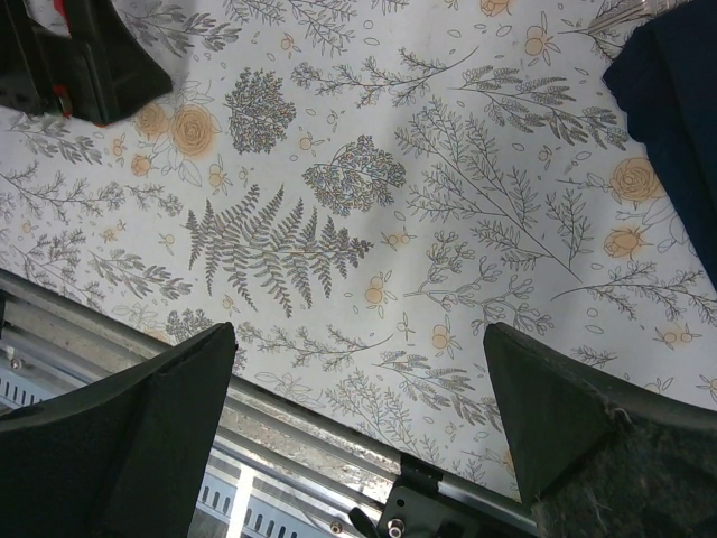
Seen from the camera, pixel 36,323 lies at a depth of 42.2 centimeters.
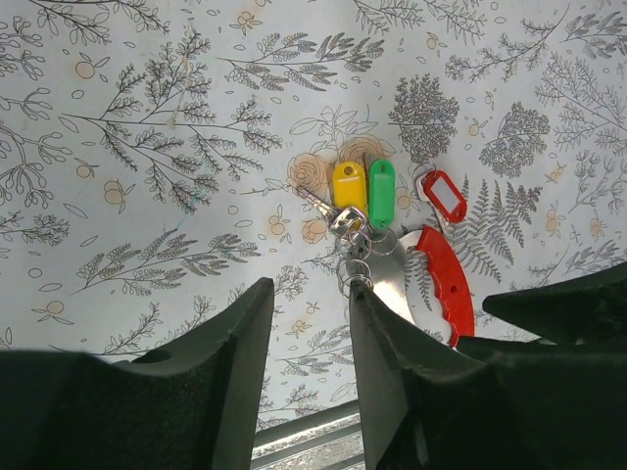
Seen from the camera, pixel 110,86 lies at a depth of 21.0 centimeters.
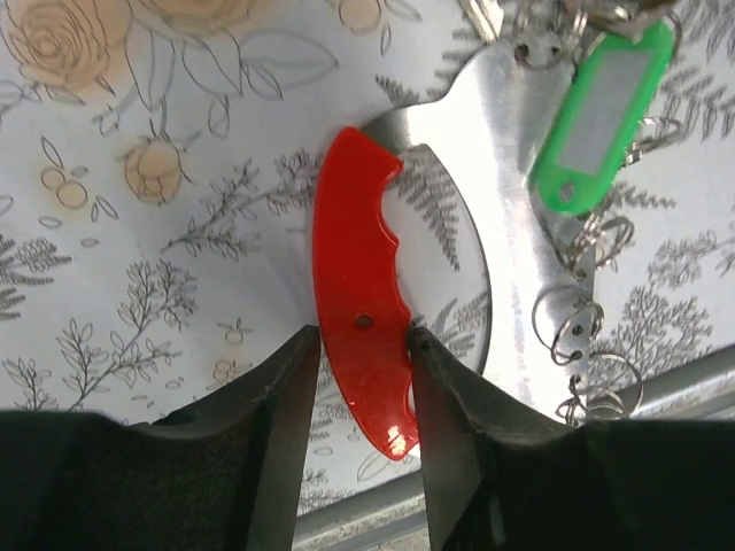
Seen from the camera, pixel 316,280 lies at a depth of 13.9 centimeters.
